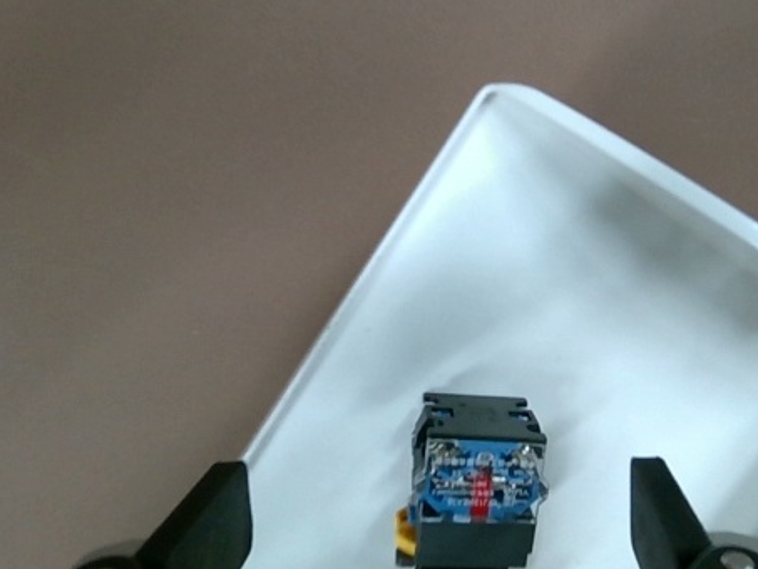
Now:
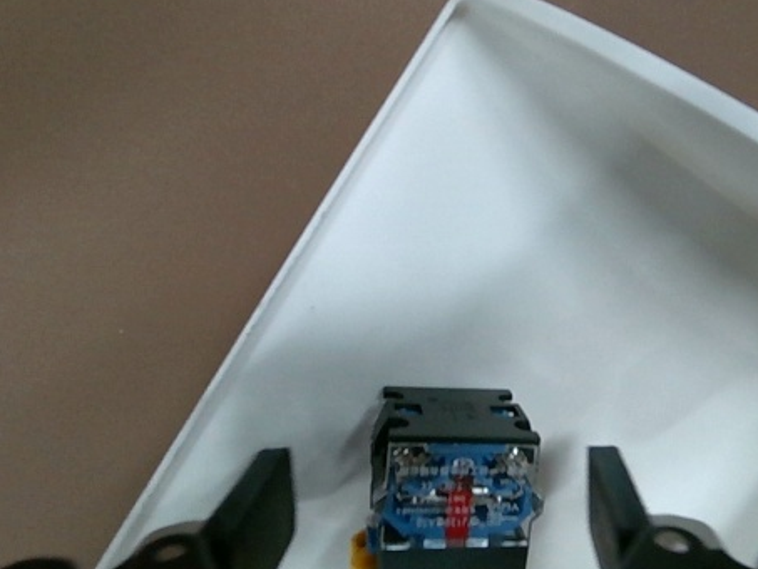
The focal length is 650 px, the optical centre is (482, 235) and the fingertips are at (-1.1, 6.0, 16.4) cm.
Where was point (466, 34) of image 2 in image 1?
[495, 116]
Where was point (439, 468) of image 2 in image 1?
[466, 460]
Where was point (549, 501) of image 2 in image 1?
[555, 488]
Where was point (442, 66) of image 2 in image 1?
[475, 139]
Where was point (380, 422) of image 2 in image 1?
[421, 421]
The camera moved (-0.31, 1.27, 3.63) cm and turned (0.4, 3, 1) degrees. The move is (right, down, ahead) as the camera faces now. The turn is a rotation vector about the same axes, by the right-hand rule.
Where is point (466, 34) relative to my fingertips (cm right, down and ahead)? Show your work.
Same point in image 1: (495, 116)
Lens distortion: small
Corrected for the turn = (495, 116) rotated by (-0.4, -3, -1) degrees = (459, 121)
Disparity in y = 121 − 34 = 87 px
Pixels from centre = 121 − 235 = -114 px
Depth = (focal length × move down − pixels from centre × move ahead) ÷ disparity = (650 × 1.27 − (-114) × 3.63) ÷ 87 = (825.5 − (-413.82)) ÷ 87 = 1239.32 ÷ 87 = 14.2 cm
Right of the camera = (x − centre x) × depth ÷ focal length = (466 − 482) × 14.2 ÷ 650 = -0.3 cm
Down from the camera = (y − centre y) × depth ÷ focal length = (34 − 235) × 14.2 ÷ 650 = -4.4 cm
Offset = (right, down, depth) − fingertips = (-0.3, -4.4, 14.2) − (-1.1, 6.0, 16.4) = (0.8, -10.4, -2.2) cm
Between the fingers? no
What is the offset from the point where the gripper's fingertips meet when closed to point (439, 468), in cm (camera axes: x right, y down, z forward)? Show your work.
Same point in image 1: (466, 460)
Lens distortion: small
Corrected for the turn = (466, 460) rotated by (-0.4, -3, -1) degrees = (436, 466)
Disparity in x = 436 − 439 = -3 px, too small to triangulate
Depth ≈ 13.8 cm
Right of the camera = (x − centre x) × depth ÷ focal length = (439 − 482) × 13.8 ÷ 650 = -0.9 cm
Down from the camera = (y − centre y) × depth ÷ focal length = (468 − 235) × 13.8 ÷ 650 = 4.9 cm
Offset = (right, down, depth) − fingertips = (-0.9, 4.9, 13.8) − (-1.1, 6.0, 16.4) = (0.2, -1.1, -2.6) cm
Between the fingers? maybe
